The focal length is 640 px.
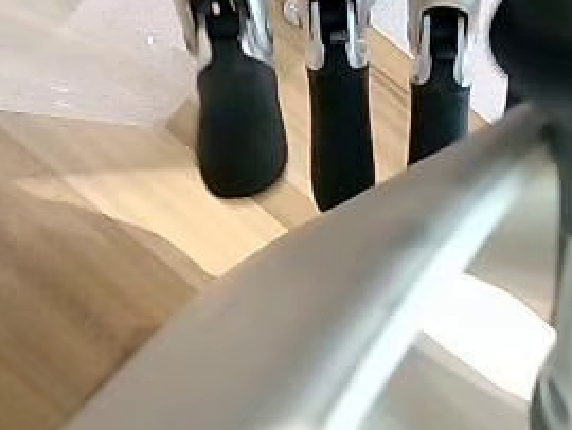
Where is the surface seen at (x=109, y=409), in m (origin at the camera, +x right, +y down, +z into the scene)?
(-0.021, 0.024, 0.086)

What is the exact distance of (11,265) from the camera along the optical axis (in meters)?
0.108

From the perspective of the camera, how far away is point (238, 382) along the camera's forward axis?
0.234 feet

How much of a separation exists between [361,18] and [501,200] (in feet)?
0.310

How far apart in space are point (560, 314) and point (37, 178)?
9.7 cm

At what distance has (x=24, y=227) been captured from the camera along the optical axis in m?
0.115

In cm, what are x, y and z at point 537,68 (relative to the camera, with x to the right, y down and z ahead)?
(2.5, -1.5, 6.1)

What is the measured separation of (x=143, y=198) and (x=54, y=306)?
0.140 ft

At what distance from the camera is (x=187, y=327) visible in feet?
0.326

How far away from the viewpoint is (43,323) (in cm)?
10.3

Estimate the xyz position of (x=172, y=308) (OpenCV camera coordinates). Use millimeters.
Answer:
(-20, 16, 120)

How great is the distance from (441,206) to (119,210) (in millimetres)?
82

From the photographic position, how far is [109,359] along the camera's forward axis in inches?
4.10

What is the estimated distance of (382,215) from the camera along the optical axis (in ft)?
0.264

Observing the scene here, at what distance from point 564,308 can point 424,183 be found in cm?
2.5

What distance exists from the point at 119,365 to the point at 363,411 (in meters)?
0.051

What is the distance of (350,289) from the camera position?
70 mm

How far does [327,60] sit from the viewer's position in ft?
0.495
